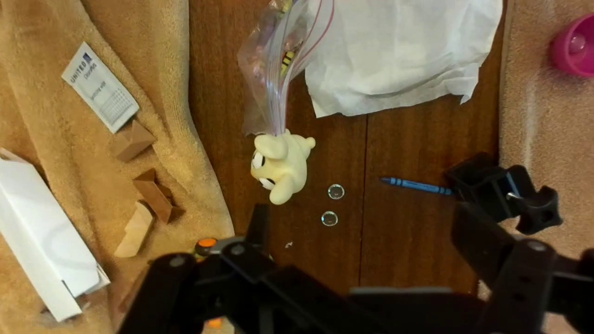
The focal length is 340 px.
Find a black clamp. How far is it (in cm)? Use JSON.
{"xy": [497, 190], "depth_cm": 32.5}
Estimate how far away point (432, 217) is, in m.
0.40
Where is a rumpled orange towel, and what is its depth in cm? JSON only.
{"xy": [162, 55], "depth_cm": 34.5}
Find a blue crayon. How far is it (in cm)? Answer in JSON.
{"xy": [415, 185], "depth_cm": 39.2}
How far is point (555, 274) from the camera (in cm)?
10.5
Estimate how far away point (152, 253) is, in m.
0.41
